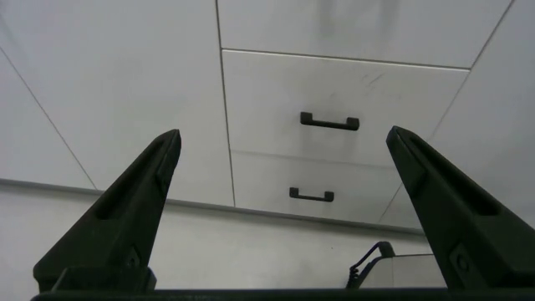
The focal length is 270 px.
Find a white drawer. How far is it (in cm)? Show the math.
Position in the image: (420, 32)
Edges: (221, 33), (490, 33)
Apparent size = 490 − 221 = 269 px
Real size ≈ 36.5 cm
Distance = focal length × real size / apparent size = 270 × 36.5 / 269 = 36.6 cm
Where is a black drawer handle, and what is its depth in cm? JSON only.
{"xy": [352, 124], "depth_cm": 46.1}
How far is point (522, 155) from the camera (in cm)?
49.0
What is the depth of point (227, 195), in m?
0.649
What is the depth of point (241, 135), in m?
0.521
